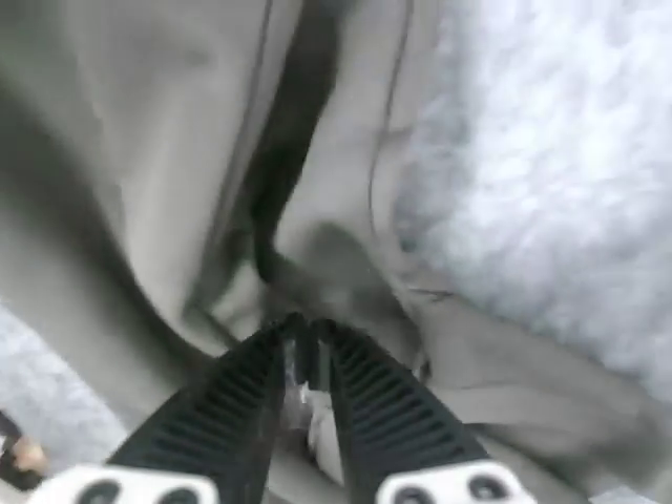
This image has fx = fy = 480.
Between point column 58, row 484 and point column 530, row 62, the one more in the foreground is point column 58, row 484.
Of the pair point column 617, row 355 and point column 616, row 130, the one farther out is point column 617, row 355.
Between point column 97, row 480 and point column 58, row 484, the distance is 0.006 meters.
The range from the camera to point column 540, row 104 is 0.118 meters.
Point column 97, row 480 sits 0.072 meters from the camera.
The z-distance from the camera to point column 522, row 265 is 0.141 meters.
